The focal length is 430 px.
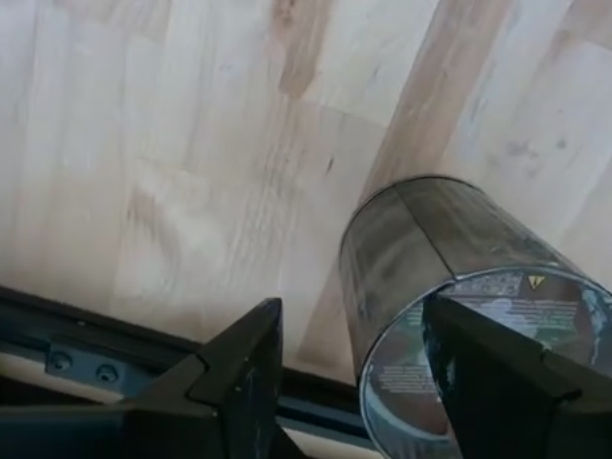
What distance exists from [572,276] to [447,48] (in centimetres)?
10.2

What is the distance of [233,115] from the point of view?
18.1 centimetres

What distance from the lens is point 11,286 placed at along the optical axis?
0.716 ft

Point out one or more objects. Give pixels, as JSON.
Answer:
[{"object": "silvery-grey glass jar", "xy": [464, 258]}]

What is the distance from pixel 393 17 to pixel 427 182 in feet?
0.22

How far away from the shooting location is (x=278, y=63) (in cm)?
17.3

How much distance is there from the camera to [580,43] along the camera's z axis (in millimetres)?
166

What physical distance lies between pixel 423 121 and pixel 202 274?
0.407 ft

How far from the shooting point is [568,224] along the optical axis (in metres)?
0.19

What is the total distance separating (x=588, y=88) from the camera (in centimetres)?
17.2

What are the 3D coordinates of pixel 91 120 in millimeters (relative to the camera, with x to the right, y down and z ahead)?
(-92, -47, 185)

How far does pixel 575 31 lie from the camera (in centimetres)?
16.5

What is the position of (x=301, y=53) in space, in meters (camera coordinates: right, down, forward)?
(-0.002, -0.070, 0.171)

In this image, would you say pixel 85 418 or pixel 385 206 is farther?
pixel 385 206

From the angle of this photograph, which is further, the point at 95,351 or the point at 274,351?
the point at 95,351

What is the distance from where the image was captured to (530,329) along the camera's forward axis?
0.12 meters

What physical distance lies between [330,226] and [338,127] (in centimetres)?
4.5

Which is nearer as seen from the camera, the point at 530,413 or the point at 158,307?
the point at 530,413
